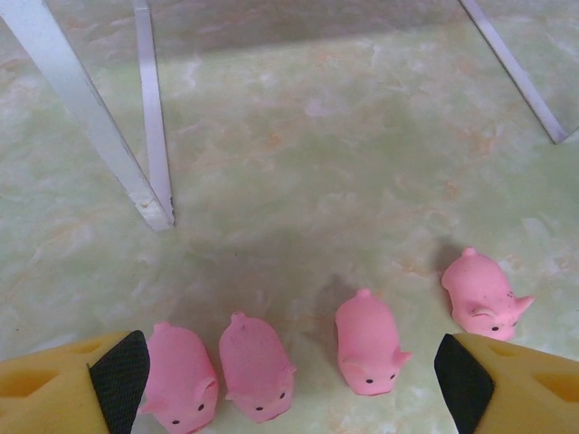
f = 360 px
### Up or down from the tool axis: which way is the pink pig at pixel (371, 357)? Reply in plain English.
To aim directly at the pink pig at pixel (371, 357), the end effector must shift, in its own frame, down.

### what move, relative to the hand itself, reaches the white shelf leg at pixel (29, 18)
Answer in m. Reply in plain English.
Travel 0.068 m to the left, 0.073 m up and 0.034 m forward.

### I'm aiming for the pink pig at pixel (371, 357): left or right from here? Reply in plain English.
Right, as far as I can tell.

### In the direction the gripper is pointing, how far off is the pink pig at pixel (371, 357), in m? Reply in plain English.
The pink pig at pixel (371, 357): 0.042 m.

